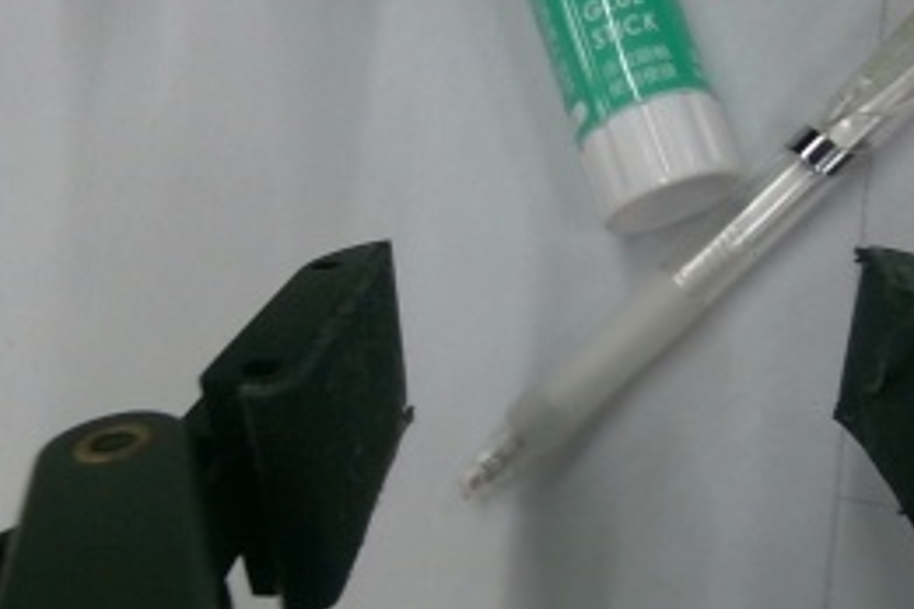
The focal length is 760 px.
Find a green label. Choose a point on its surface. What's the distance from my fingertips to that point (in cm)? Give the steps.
Where the fingertips would meet: at (607, 338), depth ≈ 10.8 cm
Green label: at (621, 54), depth ≈ 12.1 cm
Ahead = object depth - fingertip depth = 12.1 - 10.8 = 1.3 cm
Right of the fingertips ≈ 0.3 cm
Down from the fingertips ≈ -4.6 cm
Distance = sqrt(ahead^2 + right^2 + down^2) = sqrt(1.3^2 + 0.3^2 + (-4.6)^2) = 4.8 cm
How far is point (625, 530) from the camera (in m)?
0.14
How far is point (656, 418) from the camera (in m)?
0.14
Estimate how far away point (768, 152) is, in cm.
14.1
